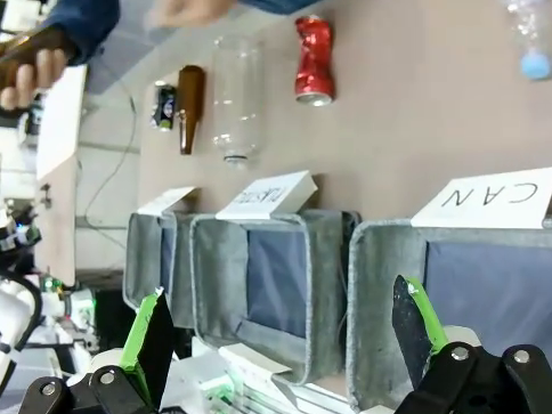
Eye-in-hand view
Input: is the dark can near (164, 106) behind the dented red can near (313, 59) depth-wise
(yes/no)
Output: yes
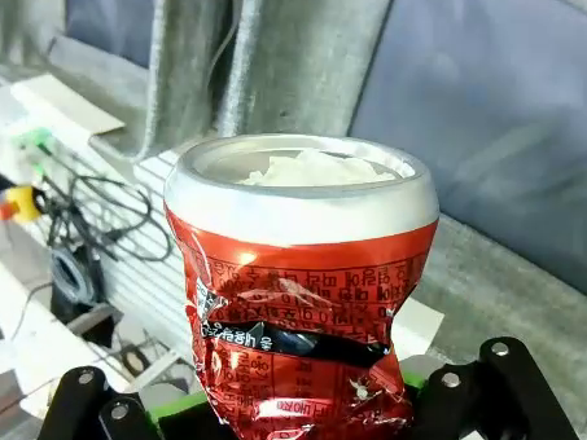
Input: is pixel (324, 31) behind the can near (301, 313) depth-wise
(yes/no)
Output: yes
